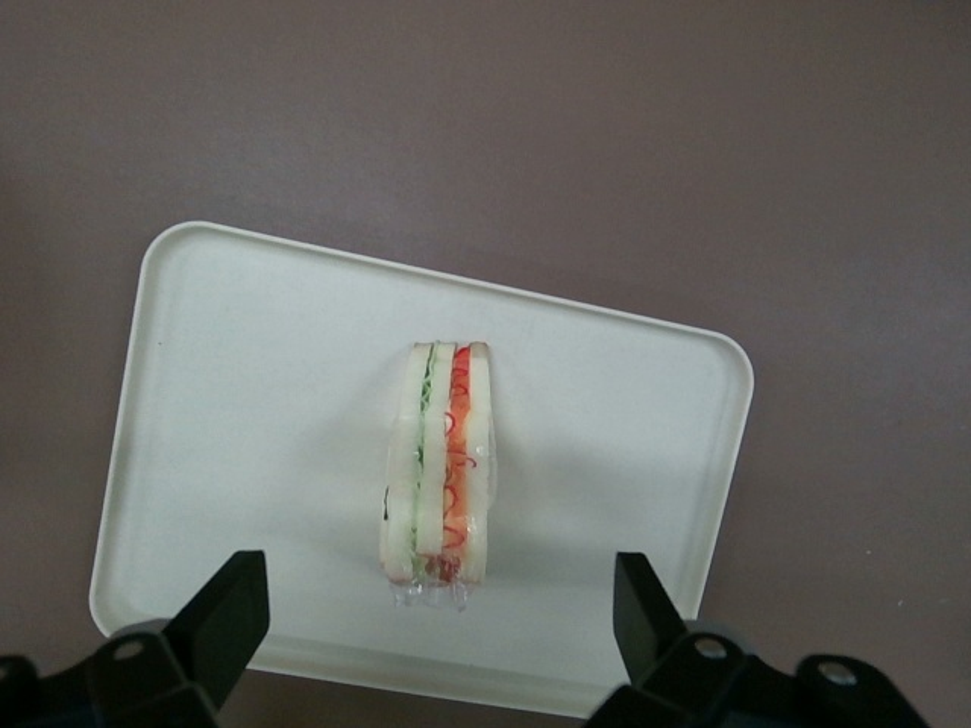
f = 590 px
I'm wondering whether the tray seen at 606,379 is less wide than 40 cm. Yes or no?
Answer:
yes
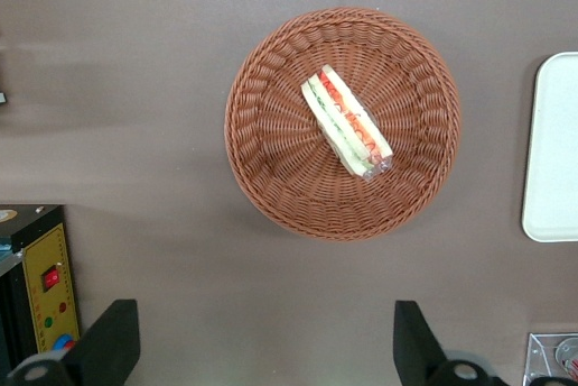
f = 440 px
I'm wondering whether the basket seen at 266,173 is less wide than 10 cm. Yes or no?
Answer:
no
